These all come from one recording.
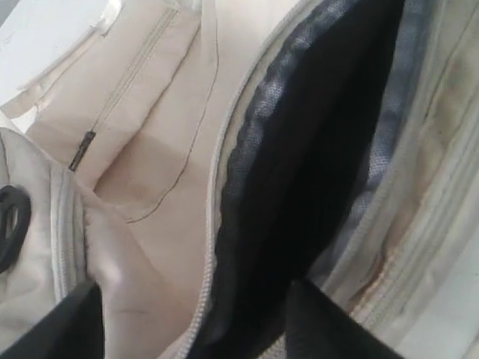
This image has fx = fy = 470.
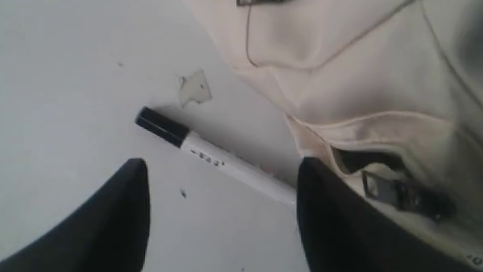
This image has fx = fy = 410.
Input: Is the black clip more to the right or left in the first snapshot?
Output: Left
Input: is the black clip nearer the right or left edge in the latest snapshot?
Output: Right
